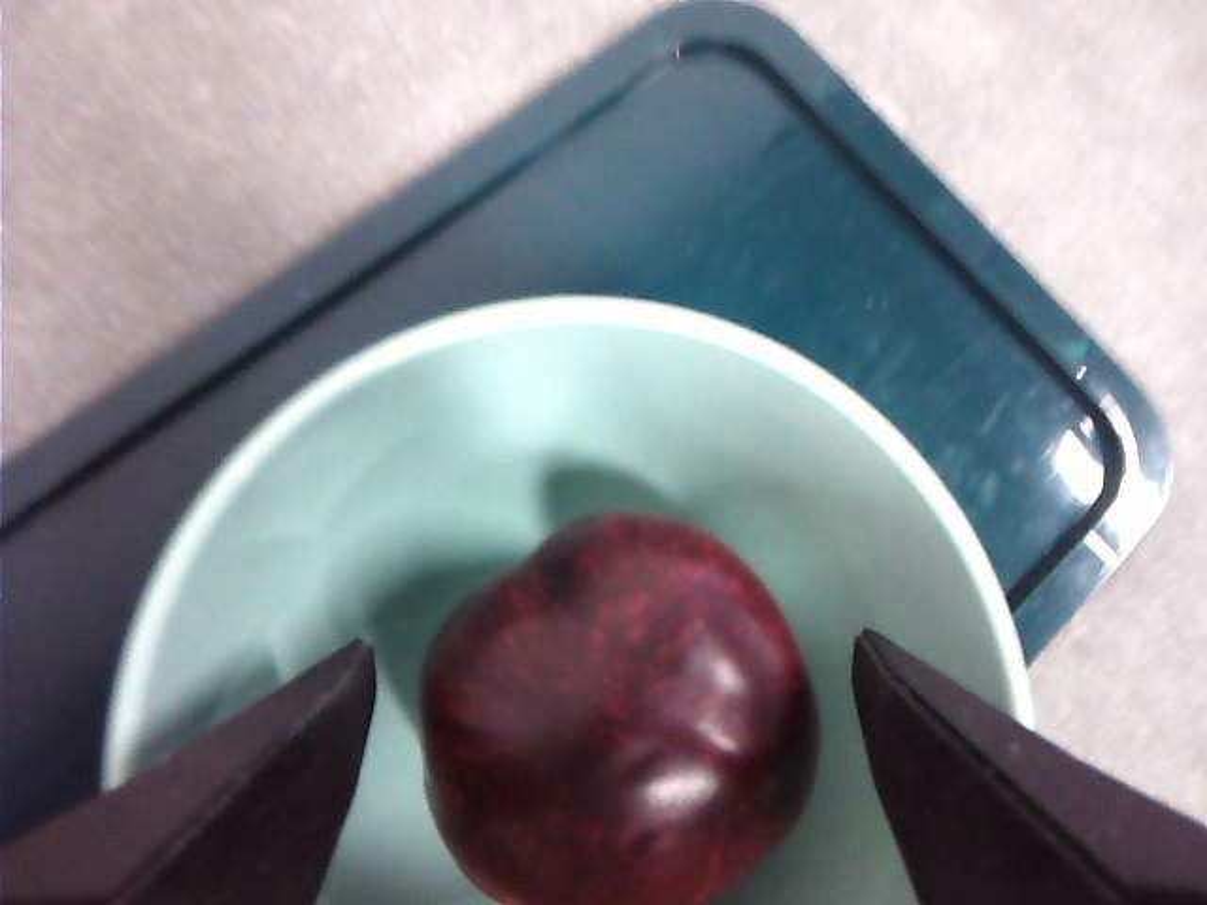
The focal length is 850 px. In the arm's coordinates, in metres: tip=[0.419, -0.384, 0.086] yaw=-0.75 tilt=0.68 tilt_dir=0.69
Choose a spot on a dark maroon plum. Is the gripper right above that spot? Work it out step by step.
Dark maroon plum: at (619, 709)
Going straight down, the gripper lands at: (624, 659)
Gap right in the image ≈ -0.002 m
Gap up in the image ≈ -0.007 m
Image right, in the arm's axes = (cos(yaw), sin(yaw)) = (cos(-0.75), sin(-0.75)) = (0.732, -0.682)
Image up, in the arm's axes = (-sin(yaw), cos(yaw)) = (0.682, 0.732)
Move = gap right · image right + gap up · image up = -0.002 · (0.732, -0.682) + (-0.007) · (0.682, 0.732) = (-0.006, -0.004) m
New position = tip + move = (0.419, -0.384) + (-0.006, -0.004) = (0.413, -0.388) m
Length of the move = √((-0.006)² + (-0.004)²) = 0.007 m
Lined up (within 0.02 m)? 0.007 < 0.02, so yes
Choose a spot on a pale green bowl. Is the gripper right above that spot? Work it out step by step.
Pale green bowl: at (885, 511)
Going straight down, the gripper lands at: (624, 659)
Gap right in the image ≈ 0.040 m
Gap up in the image ≈ 0.022 m
Image right, in the arm's axes = (cos(yaw), sin(yaw)) = (cos(-0.75), sin(-0.75)) = (0.732, -0.682)
Image up, in the arm's axes = (-sin(yaw), cos(yaw)) = (0.682, 0.732)
Move = gap right · image right + gap up · image up = 0.040 · (0.732, -0.682) + 0.022 · (0.682, 0.732) = (0.044, -0.011) m
New position = tip + move = (0.419, -0.384) + (0.044, -0.011) = (0.463, -0.395) m
Length of the move = √(0.044² + (-0.011)²) = 0.045 m
Lined up (within 0.02 m)? 0.045 ≥ 0.02, so no
